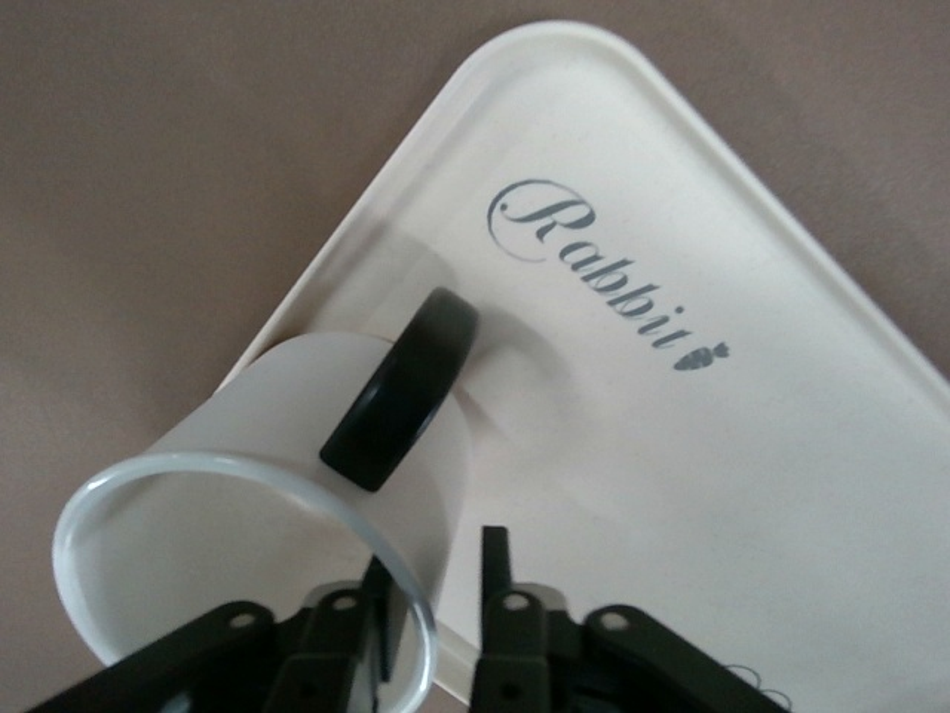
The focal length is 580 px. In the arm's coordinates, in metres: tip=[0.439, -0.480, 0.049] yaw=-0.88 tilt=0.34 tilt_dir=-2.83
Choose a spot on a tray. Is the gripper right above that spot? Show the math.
Tray: at (710, 437)
Spot straight below the gripper: (443, 580)
Offset right in the image ≈ 0.082 m
Offset up in the image ≈ 0.023 m
Image right, in the arm's axes = (cos(yaw), sin(yaw)) = (cos(-0.88), sin(-0.88)) = (0.637, -0.771)
Image up, in the arm's axes = (-sin(yaw), cos(yaw)) = (0.771, 0.637)
Move = offset right * image right + offset up * image up = 0.082 * (0.637, -0.771) + 0.023 * (0.771, 0.637) = (0.070, -0.049) m
Goal = tip + move = (0.439, -0.480) + (0.070, -0.049) = (0.509, -0.529) m
Distance to move = sqrt(0.070^2 + (-0.049)^2) = 0.085 m
Lined up (within 0.02 m)? 0.085 >= 0.02, so no
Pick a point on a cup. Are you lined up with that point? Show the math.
Cup: at (232, 511)
Spot straight below the gripper: (443, 580)
Offset right in the image ≈ -0.068 m
Offset up in the image ≈ 0.012 m
Image right, in the arm's axes = (cos(yaw), sin(yaw)) = (cos(-0.88), sin(-0.88)) = (0.637, -0.771)
Image up, in the arm's axes = (-sin(yaw), cos(yaw)) = (0.771, 0.637)
Move = offset right * image right + offset up * image up = -0.068 * (0.637, -0.771) + 0.012 * (0.771, 0.637) = (-0.034, 0.060) m
Goal = tip + move = (0.439, -0.480) + (-0.034, 0.060) = (0.405, -0.420) m
Distance to move = sqrt((-0.034)^2 + 0.060^2) = 0.069 m
Lined up (within 0.02 m)? 0.069 >= 0.02, so no
